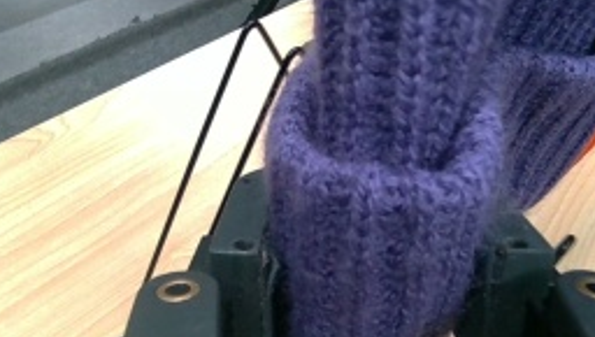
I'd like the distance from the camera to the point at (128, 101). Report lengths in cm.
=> 44.0 centimeters.
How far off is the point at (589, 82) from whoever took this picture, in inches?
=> 3.1 inches.
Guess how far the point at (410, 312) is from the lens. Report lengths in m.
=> 0.076 meters.
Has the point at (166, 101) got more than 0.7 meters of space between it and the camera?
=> No.
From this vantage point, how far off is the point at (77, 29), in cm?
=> 146.3 centimeters.
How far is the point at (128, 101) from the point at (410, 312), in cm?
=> 40.7 centimeters.
